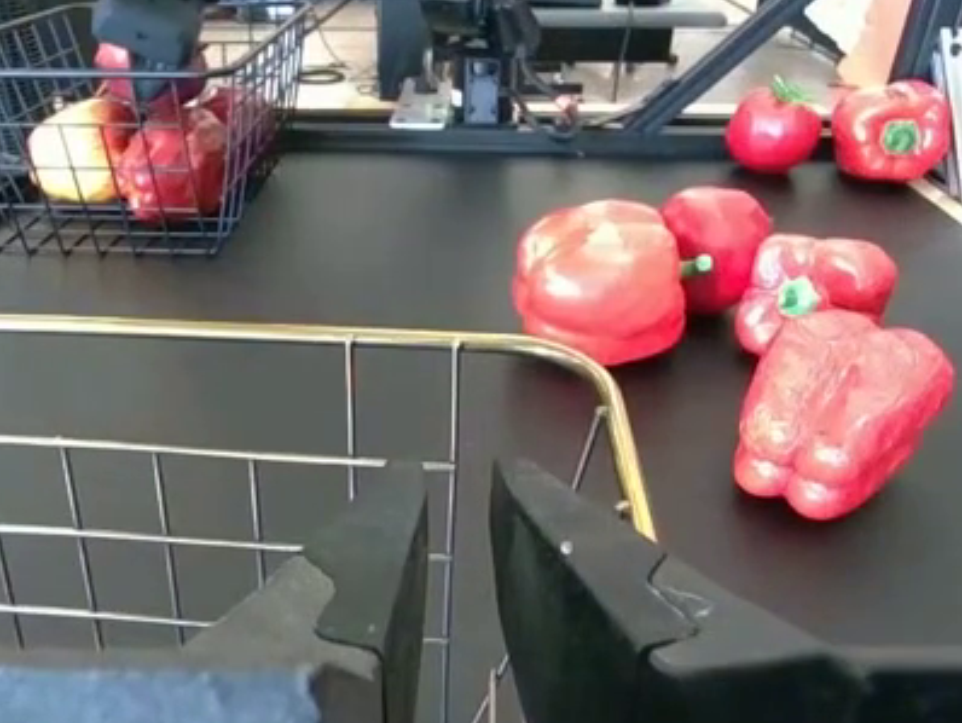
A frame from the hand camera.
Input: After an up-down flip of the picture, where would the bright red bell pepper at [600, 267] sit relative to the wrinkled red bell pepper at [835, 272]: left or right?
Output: Left
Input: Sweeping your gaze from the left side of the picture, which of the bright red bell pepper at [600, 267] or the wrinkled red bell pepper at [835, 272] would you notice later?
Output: The wrinkled red bell pepper
